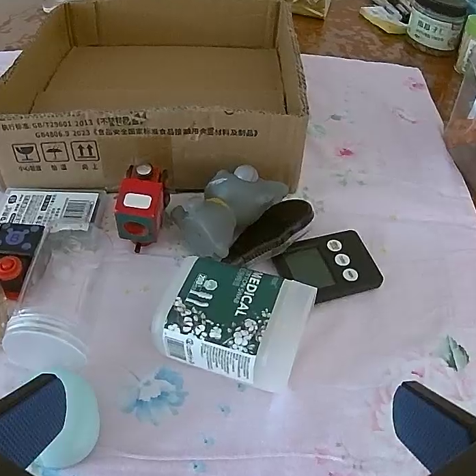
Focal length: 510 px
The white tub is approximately 0.078 m in width.
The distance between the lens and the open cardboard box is 0.340 m.
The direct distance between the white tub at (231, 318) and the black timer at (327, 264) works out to 0.101 m.
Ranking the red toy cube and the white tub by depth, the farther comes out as the red toy cube.
